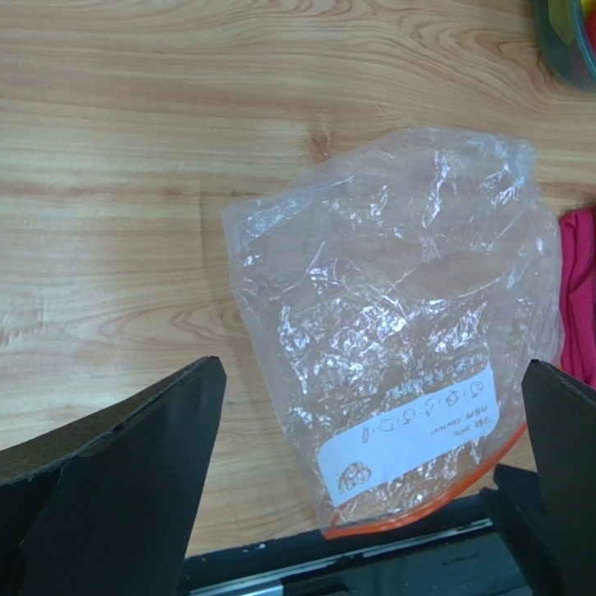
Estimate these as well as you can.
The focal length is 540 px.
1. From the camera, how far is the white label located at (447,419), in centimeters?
39.2
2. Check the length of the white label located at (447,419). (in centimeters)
13.8
